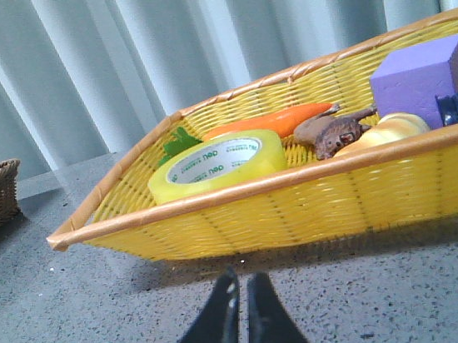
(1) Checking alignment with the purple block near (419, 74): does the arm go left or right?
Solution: right
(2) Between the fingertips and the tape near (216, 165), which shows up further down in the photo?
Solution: the fingertips
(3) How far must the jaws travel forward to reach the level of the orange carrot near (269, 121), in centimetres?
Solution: 32.5 cm
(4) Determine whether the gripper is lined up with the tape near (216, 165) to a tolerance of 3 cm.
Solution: no
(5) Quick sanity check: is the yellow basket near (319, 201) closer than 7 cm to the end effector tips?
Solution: no
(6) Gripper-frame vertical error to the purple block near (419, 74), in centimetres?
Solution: up 4.4 cm
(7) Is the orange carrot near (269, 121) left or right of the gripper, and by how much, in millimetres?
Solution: right 36 mm
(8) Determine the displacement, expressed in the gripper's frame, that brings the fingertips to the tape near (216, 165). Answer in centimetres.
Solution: left 1.7 cm, down 3.7 cm, forward 25.5 cm
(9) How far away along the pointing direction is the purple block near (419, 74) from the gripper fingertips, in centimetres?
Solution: 22.5 cm
